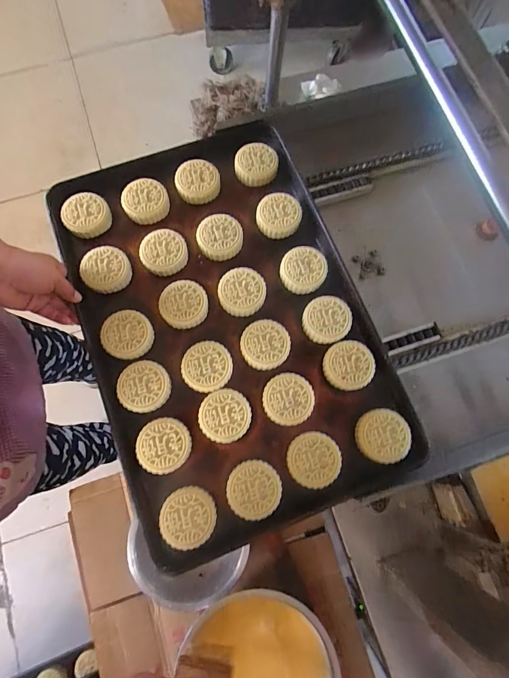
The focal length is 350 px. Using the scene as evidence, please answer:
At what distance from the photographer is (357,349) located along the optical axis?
1.672ft

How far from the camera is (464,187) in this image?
612mm

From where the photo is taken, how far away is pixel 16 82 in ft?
4.986

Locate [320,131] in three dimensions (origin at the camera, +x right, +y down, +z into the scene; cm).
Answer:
(12.8, -40.5, 67.7)

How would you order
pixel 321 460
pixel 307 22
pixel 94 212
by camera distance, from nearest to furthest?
pixel 321 460 → pixel 94 212 → pixel 307 22

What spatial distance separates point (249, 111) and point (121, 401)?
1.794 feet

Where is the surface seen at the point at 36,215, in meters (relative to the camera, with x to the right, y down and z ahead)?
(-0.857, -0.485, 1.362)

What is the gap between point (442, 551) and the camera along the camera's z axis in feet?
1.599

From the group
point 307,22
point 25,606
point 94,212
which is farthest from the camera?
point 307,22

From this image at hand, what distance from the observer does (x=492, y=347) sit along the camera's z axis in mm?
562

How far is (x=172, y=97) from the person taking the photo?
1612 mm

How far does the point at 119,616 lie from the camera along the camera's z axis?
579 mm

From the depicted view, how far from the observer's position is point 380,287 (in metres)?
0.733

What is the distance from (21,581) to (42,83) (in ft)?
6.371

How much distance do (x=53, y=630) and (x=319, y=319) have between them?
4.146 feet

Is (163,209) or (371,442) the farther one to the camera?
(163,209)

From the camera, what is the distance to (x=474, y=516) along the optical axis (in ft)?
1.488

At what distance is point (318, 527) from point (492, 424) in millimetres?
340

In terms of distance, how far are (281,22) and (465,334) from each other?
1.817 feet

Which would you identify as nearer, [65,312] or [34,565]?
[65,312]

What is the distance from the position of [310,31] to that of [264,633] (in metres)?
1.834

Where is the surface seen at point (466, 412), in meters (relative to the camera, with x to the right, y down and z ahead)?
(0.344, 0.119, 0.564)

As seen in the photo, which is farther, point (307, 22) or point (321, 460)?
point (307, 22)
